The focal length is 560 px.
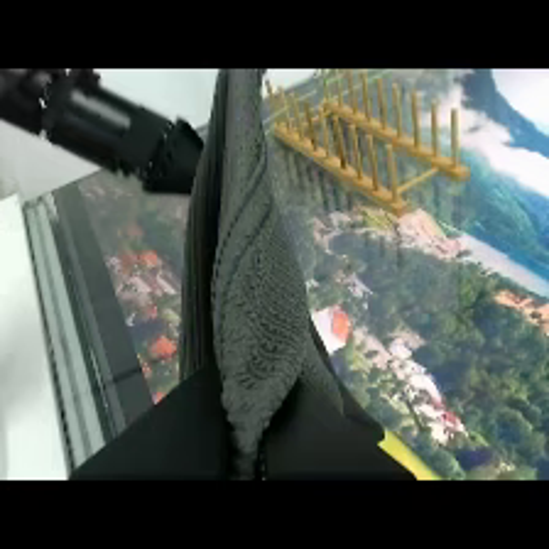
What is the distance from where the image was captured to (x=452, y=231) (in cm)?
71.2

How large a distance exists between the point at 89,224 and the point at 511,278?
0.667m

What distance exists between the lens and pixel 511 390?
20.98 inches

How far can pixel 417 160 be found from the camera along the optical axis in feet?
2.777

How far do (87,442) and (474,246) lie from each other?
1.674 feet

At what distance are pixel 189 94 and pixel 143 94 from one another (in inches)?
3.78

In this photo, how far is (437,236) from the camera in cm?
71.3

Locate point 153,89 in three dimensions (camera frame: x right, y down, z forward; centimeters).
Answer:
(-17.4, -44.0, 115.0)

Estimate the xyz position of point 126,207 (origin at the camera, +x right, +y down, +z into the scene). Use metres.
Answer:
(-0.196, -0.170, 0.982)

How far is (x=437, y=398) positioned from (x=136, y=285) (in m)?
0.448

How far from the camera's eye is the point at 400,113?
0.946 meters

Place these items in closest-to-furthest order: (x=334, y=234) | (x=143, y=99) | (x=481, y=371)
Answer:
1. (x=481, y=371)
2. (x=334, y=234)
3. (x=143, y=99)

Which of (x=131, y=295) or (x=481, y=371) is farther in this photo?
(x=131, y=295)

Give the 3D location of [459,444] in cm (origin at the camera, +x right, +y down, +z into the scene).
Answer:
(20.0, 12.7, 50.9)

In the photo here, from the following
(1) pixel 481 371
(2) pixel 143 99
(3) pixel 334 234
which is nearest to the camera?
(1) pixel 481 371

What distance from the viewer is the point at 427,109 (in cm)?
94.2

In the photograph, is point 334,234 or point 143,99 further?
point 143,99

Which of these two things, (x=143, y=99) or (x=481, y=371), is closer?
(x=481, y=371)

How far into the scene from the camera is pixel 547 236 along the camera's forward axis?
0.663 meters

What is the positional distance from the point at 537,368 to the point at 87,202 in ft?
2.587

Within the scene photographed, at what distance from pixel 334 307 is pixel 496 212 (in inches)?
9.80

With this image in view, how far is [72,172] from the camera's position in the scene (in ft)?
3.682

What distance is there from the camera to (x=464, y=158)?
0.817 meters
